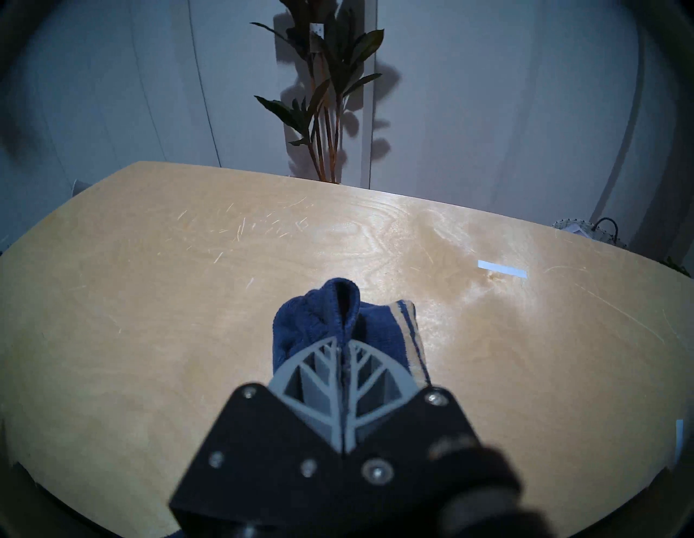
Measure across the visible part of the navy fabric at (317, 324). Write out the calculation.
Real span ≈ 7.0 cm
Opposite edges: (272, 325), (397, 323)
Span in pixels = sqrt((397 - 272)^2 + (325 - 323)^2) = 125 px
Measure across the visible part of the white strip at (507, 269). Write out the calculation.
Real span ≈ 4.4 cm
Opposite edges: (478, 263), (526, 274)
Span in pixels = sqrt((526 - 478)^2 + (274 - 263)^2) = 49 px
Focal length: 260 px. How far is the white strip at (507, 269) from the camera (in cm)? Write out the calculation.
Depth = focal length * real span / span in pixels = 260 * 4.4 / 49 = 23.3 cm
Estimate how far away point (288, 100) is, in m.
1.450
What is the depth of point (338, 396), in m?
0.076
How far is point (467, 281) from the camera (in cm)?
21.6
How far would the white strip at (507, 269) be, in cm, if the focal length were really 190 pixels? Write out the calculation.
Depth = focal length * real span / span in pixels = 190 * 4.4 / 49 = 17.1 cm
